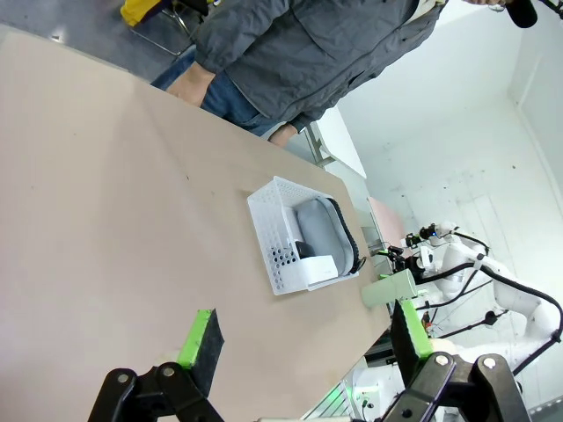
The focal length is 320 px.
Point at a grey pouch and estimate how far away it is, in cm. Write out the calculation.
Position in the image: (323, 228)
Opposite edges: (309, 200), (346, 274)
Apparent size = √((346 − 309)² + (274 − 200)²) = 83 px
Physical size ≈ 18.7 cm
Depth = focal length × physical size ÷ apparent size = 320 × 18.7 ÷ 83 = 72.1 cm
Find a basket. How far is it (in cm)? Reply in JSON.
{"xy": [273, 202], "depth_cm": 56.8}
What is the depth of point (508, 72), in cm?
233.6
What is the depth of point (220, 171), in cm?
56.7
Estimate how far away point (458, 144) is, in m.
2.949
